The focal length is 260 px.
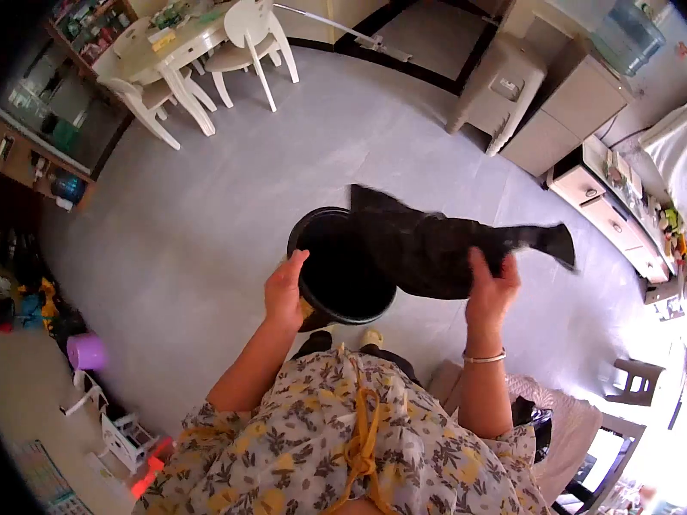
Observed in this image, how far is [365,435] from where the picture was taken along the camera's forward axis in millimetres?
170

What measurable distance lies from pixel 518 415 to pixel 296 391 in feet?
3.220

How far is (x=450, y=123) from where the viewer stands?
4.373 feet

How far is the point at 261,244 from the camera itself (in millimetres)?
1326

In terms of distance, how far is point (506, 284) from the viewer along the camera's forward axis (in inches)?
11.03

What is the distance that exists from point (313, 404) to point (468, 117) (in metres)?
1.499

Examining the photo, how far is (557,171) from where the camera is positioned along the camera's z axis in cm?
113.3

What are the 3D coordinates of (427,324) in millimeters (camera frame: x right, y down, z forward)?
(436, 349, 1295)

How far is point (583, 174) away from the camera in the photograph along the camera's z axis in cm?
100.6

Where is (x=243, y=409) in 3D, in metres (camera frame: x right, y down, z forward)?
(-0.136, 0.197, 0.285)

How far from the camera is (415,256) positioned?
38.2 cm

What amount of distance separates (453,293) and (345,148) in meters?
1.287

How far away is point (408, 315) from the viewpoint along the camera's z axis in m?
1.382

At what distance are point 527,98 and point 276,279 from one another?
138.2cm

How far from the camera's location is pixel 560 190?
1.209 metres

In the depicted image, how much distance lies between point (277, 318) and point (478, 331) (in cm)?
27.3

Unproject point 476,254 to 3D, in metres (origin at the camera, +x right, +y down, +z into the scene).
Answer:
(0.167, -0.004, 0.303)

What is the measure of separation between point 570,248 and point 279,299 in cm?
41.4
